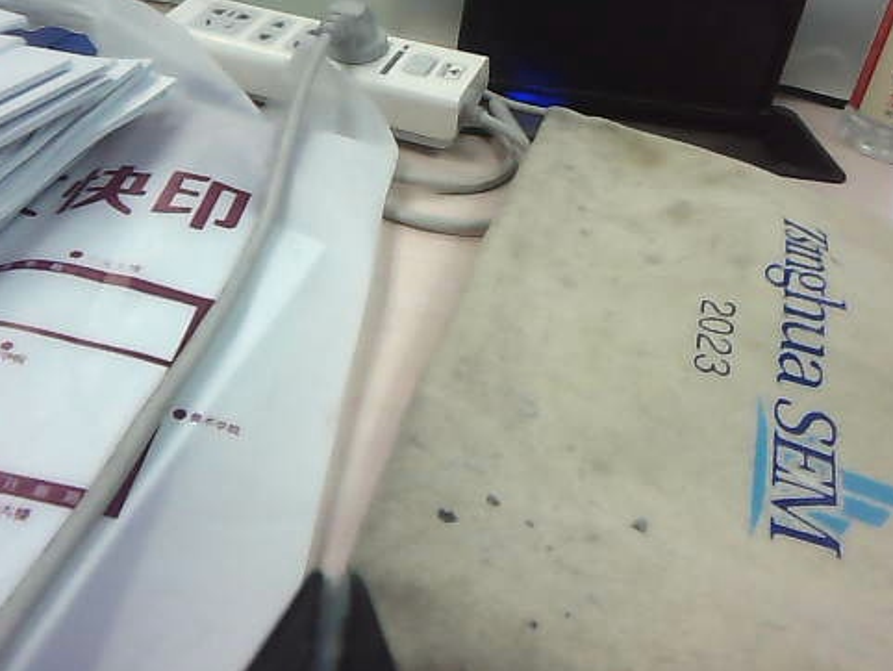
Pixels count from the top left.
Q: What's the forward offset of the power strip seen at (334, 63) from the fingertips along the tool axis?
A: approx. 390 millimetres
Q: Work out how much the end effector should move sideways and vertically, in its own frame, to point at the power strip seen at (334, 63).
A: 39 millimetres left, 55 millimetres down
